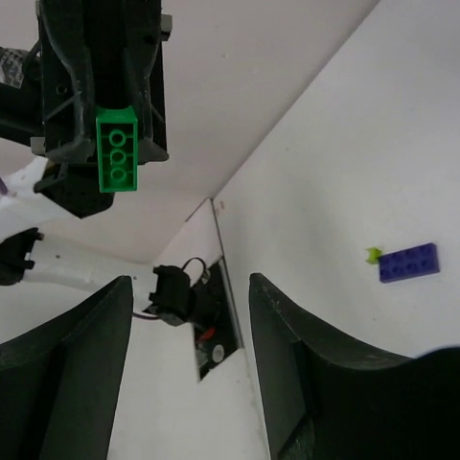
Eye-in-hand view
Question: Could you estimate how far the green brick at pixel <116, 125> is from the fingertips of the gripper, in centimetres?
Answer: 6.9 centimetres

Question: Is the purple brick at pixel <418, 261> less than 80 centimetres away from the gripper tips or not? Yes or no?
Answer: Yes

